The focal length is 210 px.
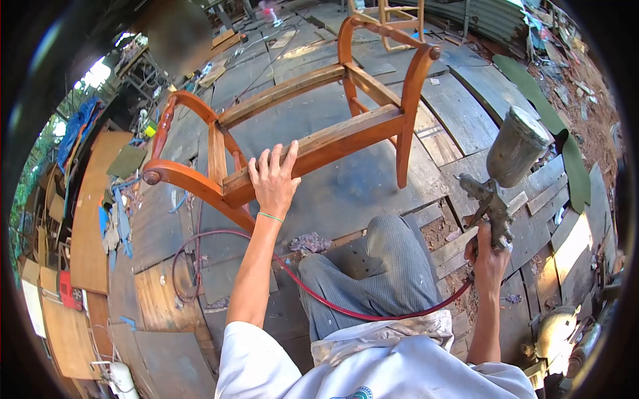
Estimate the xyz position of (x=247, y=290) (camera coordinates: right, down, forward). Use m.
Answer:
(-0.128, 0.155, 0.322)

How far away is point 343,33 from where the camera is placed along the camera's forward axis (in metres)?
0.49

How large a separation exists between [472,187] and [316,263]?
1.642 feet

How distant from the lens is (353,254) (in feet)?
2.42

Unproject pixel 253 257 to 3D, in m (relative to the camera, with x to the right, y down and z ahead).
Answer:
(-0.125, 0.101, 0.358)

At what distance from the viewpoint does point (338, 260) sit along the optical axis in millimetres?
742

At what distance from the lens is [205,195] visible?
39.3cm

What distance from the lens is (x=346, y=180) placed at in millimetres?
867

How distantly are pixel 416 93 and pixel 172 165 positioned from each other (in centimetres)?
53.9

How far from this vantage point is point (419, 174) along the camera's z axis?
2.694 ft

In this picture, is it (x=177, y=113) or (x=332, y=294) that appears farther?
(x=177, y=113)

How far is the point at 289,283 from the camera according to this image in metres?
0.74

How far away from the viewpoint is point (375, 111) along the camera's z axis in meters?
0.44

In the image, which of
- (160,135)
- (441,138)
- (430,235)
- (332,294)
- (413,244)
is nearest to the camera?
(160,135)

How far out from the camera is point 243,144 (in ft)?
3.45

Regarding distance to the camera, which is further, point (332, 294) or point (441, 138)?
point (441, 138)

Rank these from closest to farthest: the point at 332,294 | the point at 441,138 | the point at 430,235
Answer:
the point at 332,294, the point at 430,235, the point at 441,138

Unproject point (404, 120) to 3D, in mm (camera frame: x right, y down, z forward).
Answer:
(209, -205, 447)

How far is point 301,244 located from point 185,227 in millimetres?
708

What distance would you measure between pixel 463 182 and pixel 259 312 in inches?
16.52

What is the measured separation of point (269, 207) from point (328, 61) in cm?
140.8

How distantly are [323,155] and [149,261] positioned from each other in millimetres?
1355

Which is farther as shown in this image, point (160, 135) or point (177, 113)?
point (177, 113)
